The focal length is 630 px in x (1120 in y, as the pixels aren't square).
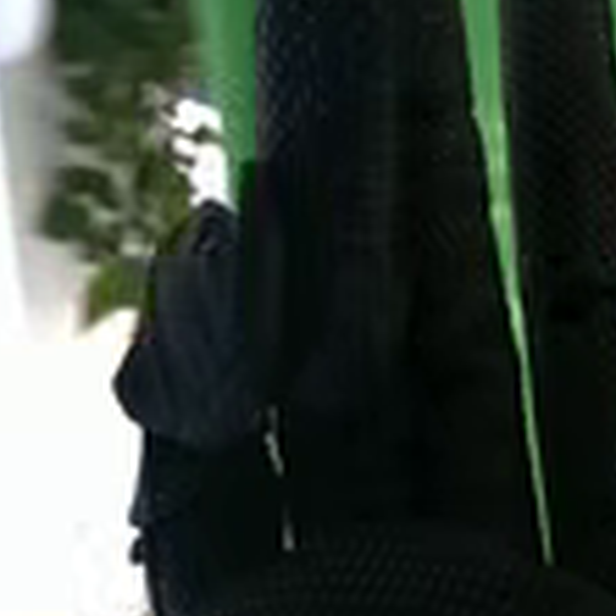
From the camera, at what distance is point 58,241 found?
9.479ft

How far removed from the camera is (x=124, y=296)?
9.575 ft

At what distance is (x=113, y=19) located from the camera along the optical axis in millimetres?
2792

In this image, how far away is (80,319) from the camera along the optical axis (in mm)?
2983

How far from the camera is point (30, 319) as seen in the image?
9.192 feet

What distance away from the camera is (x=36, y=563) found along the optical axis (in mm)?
2891

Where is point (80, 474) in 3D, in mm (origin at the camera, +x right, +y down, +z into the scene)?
(-967, 404, 2994)

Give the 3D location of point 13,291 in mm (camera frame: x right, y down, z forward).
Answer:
(-1139, -43, 2740)

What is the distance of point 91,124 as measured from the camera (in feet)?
9.301

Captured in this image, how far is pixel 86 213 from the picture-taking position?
2879 millimetres

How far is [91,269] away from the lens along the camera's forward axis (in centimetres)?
292.8

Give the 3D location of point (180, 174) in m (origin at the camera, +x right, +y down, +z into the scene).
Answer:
(-0.540, -0.332, 2.890)
